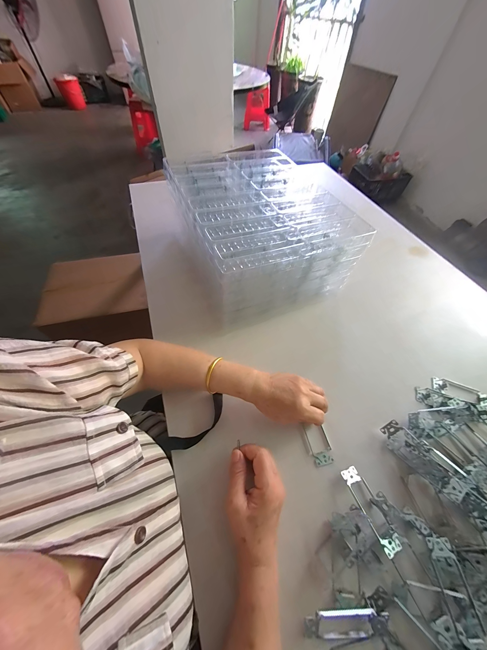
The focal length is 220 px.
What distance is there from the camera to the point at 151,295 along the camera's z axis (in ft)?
2.081

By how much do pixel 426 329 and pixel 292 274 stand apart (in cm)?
37.5

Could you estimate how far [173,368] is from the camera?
1.256 feet

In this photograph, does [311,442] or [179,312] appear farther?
[179,312]

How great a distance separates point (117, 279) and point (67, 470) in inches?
35.92

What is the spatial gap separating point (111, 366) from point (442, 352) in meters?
0.672

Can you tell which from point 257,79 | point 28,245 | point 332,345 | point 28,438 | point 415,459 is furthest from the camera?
point 257,79

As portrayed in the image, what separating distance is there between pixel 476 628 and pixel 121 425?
0.505 m

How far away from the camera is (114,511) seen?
20.8 cm

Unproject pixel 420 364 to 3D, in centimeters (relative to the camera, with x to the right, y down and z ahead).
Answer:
(39.5, 8.9, 49.3)

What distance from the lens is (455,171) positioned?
1767 mm

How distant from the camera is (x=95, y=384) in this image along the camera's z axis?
27.5 centimetres

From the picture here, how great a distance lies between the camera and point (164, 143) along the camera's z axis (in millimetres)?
1677

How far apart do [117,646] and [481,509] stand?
1.625 feet

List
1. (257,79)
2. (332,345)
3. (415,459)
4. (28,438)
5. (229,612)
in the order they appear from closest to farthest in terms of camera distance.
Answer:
(28,438)
(229,612)
(415,459)
(332,345)
(257,79)

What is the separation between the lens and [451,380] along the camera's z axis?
1.537ft

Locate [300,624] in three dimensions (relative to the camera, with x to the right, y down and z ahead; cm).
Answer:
(7.2, 37.8, 28.0)

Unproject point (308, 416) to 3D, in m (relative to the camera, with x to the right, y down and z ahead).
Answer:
(0.105, 0.148, 0.358)

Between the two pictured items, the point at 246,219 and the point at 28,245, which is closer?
the point at 246,219

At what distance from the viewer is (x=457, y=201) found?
5.819 ft

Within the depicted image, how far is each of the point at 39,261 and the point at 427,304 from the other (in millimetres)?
2437

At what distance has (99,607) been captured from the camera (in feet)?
0.561

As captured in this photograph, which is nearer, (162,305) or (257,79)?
(162,305)
